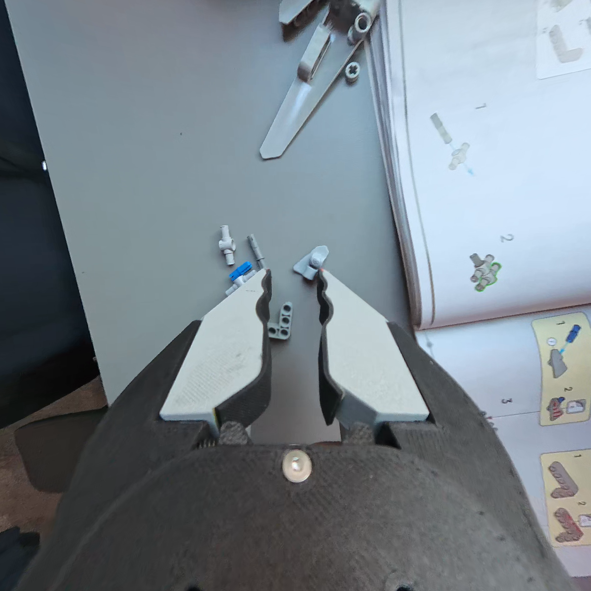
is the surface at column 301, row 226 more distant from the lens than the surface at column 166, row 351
Yes
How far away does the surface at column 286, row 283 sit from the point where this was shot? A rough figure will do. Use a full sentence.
Judging by eye, the surface at column 286, row 283 is 16 cm from the camera.
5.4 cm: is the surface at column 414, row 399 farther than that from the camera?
Yes
